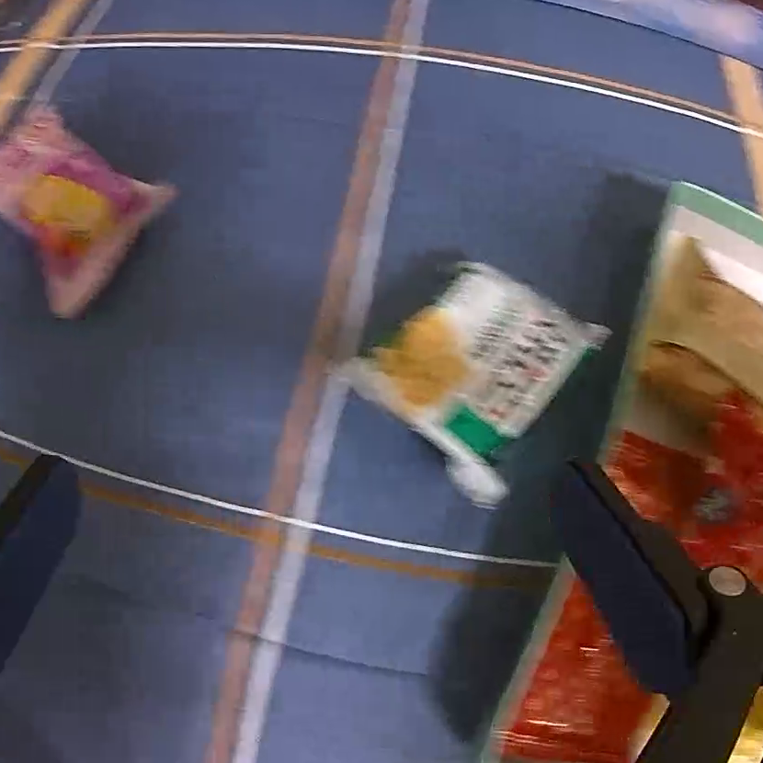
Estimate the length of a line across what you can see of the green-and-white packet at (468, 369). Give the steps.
Real size ≈ 5.4 cm
Endpoints: (400, 326), (540, 415)
Size in pixels = √((540 − 400)² + (415 − 326)²) = 166 px
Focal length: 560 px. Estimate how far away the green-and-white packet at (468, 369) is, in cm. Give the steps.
Distance from the camera = focal length × real size ÷ size in pixels = 560 × 5.4 ÷ 166 = 18.2 cm
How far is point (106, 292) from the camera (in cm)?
22.8
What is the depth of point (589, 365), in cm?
19.5
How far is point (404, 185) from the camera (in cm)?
23.4
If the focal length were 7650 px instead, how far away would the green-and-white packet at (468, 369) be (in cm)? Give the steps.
Distance from the camera = focal length × real size ÷ size in pixels = 7650 × 5.4 ÷ 166 = 248.9 cm
